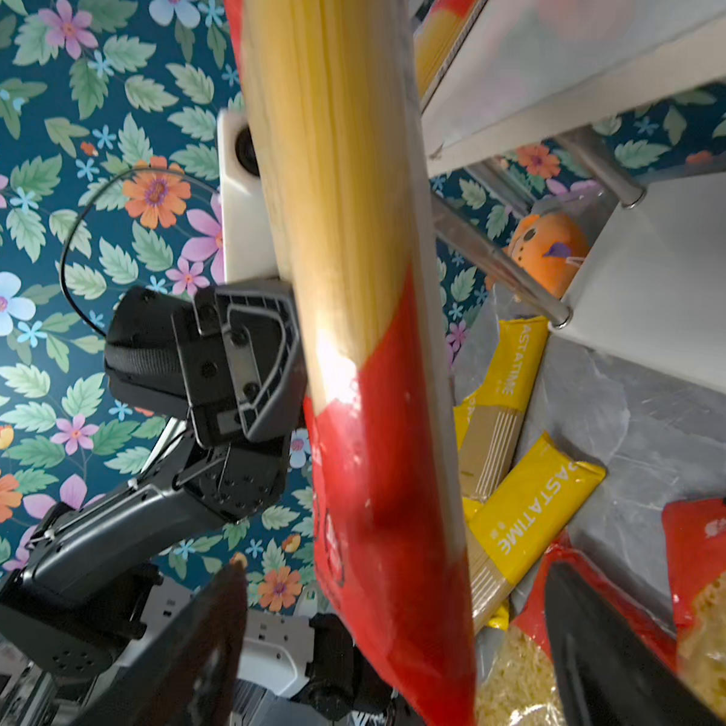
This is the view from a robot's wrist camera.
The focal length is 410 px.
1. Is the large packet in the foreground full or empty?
Full
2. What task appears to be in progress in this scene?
A robot appears to be handling packets of pasta beside a shelf.
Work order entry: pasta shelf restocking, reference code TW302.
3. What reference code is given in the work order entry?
The reference code given is TW302.
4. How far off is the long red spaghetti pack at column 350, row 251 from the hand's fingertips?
0.07 meters
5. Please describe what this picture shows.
The picture shows a long red packet of spaghetti close to the camera, with a black and white robotic arm, white shelving, yellow and red pasta packets, and a dark blue floral backdrop behind it.
